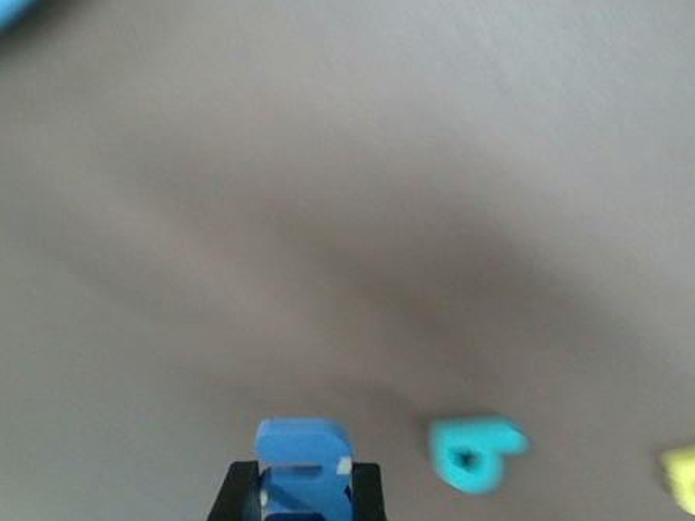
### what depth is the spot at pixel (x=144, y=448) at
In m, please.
0.256 m, roughly.

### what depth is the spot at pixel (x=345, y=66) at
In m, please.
0.204 m, roughly.

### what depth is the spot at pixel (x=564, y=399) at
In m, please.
0.221 m, roughly.

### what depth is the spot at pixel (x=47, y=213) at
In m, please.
0.235 m, roughly.

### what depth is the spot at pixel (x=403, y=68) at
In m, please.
0.201 m, roughly.

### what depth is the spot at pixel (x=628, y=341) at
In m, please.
0.212 m, roughly.

